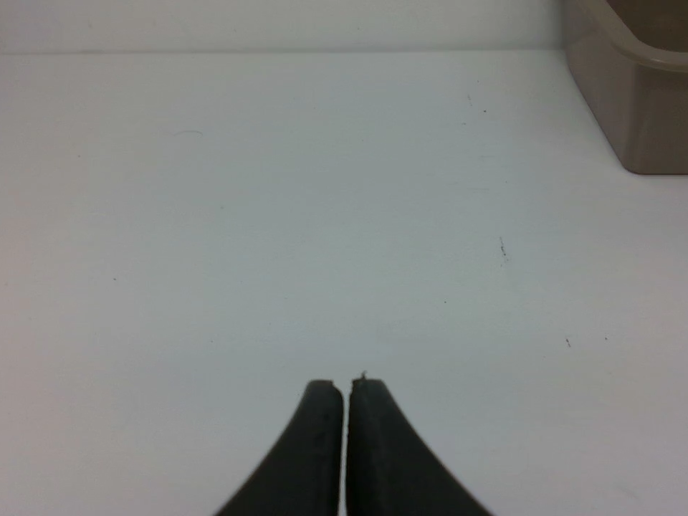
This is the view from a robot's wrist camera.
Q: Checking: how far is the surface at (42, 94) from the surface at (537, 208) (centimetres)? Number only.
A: 38.5
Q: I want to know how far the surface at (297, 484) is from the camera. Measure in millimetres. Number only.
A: 79
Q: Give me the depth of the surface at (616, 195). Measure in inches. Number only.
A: 15.5
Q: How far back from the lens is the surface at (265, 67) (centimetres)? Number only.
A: 54.4
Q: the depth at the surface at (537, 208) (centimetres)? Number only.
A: 38.3
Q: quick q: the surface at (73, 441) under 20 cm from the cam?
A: no
